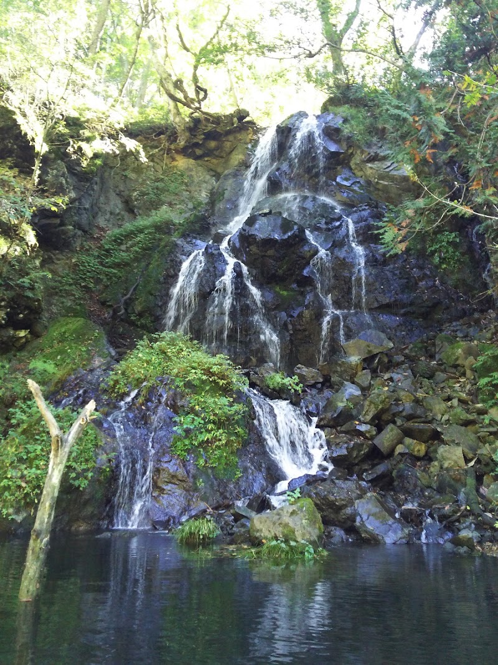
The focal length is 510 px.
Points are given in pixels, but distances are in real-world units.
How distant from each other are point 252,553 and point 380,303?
10.4 meters

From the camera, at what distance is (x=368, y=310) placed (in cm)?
1561

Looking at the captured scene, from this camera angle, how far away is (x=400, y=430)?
35.8ft

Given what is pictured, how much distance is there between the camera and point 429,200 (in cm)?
1248

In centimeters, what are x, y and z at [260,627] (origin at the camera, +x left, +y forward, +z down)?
(-9, 406, 236)

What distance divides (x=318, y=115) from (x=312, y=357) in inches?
460

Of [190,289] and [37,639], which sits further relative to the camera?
[190,289]

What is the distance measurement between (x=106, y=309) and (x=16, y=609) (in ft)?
40.2

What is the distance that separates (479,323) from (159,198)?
13.1 metres

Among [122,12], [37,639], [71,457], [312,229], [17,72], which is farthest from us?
[122,12]

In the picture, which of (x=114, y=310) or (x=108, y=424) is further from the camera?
(x=114, y=310)

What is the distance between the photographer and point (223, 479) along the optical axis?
32.4 feet

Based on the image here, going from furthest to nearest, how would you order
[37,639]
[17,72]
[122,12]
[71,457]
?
1. [122,12]
2. [17,72]
3. [71,457]
4. [37,639]

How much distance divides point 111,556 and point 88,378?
5.46 metres

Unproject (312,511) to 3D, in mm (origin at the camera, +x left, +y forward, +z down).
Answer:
(-959, 7637, 2694)

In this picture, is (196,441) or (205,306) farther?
(205,306)

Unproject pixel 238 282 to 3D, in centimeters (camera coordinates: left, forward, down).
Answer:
(31, 1545, -153)

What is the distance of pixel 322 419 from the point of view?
11781 millimetres

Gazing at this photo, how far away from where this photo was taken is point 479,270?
16.4m

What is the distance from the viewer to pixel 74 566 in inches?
242

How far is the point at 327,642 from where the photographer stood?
3.80 metres

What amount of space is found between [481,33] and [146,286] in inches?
468

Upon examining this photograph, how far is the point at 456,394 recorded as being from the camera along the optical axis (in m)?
12.0
